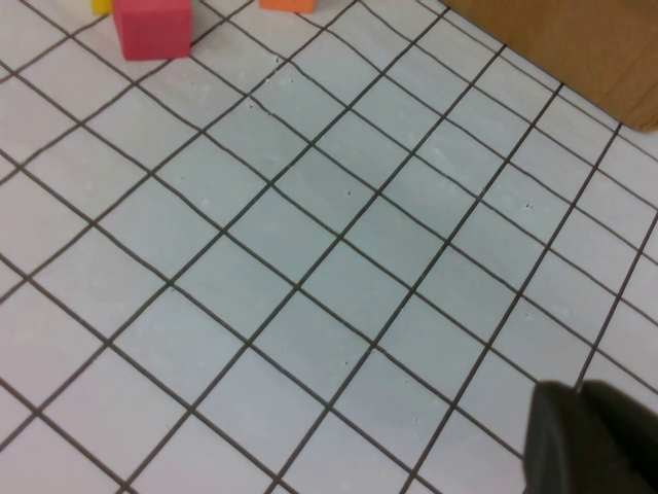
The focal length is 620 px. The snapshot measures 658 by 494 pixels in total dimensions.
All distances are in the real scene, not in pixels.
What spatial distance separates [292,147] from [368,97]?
0.064 metres

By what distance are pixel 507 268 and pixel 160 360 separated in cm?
18.9

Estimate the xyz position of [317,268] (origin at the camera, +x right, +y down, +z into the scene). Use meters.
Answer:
(-0.005, 0.004, 0.317)

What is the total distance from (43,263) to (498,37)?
32.1 cm

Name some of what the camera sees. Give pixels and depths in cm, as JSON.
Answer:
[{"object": "red cube", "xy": [152, 26], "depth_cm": 33.3}]

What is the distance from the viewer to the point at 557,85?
1.385ft

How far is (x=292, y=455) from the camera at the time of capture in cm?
27.2

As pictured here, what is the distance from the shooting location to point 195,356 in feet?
0.927

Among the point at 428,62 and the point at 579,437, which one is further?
the point at 428,62

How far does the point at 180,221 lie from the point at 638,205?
27.7 cm

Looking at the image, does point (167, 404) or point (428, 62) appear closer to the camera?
point (167, 404)

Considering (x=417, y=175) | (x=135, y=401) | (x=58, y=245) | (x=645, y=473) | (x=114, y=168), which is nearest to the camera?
(x=645, y=473)

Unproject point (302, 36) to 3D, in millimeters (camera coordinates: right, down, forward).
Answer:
(-15, -139, 389)

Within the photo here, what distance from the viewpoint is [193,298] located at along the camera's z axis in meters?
0.295

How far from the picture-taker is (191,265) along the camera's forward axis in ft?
0.991

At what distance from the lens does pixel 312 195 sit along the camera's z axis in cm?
33.6

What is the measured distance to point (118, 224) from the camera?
303 millimetres

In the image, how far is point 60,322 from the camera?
0.905 ft
